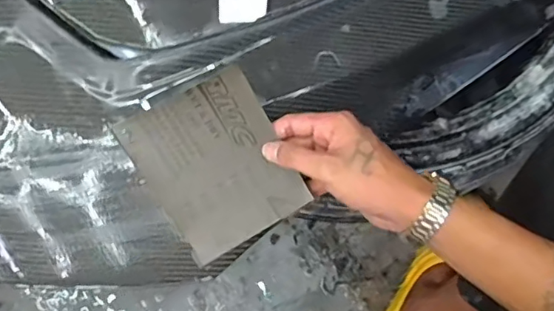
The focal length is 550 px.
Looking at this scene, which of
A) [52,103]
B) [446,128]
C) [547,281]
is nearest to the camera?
[547,281]

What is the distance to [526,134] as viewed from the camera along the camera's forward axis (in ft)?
1.94

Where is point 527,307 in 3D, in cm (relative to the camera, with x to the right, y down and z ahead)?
(17.9, 10.9, 39.3)

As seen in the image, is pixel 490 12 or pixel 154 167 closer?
pixel 154 167

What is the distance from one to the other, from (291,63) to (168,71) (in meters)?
0.12

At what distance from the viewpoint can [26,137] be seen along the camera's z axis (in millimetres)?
527

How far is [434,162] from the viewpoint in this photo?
57.0 cm

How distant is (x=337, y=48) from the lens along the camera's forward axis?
0.54 m

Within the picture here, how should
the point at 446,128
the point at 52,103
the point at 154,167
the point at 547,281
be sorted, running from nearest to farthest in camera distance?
the point at 547,281, the point at 154,167, the point at 52,103, the point at 446,128

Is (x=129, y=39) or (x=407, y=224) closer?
(x=407, y=224)

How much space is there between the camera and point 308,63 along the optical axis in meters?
0.54

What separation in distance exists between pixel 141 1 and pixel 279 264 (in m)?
0.41

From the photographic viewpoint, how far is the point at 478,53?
559 mm

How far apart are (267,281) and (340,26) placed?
39.2 centimetres

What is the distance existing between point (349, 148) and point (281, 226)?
39.3 cm

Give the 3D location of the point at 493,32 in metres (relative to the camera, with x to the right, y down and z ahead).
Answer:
(0.219, -0.125, 0.558)

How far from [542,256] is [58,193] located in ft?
1.40

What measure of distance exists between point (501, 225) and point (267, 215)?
18.7cm

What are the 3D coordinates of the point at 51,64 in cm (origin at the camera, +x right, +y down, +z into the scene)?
(-21.2, -8.6, 51.3)

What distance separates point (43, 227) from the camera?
0.54 m

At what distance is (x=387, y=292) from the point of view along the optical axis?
774mm

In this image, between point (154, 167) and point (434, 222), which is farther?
point (154, 167)

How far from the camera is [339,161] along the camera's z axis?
41.8cm
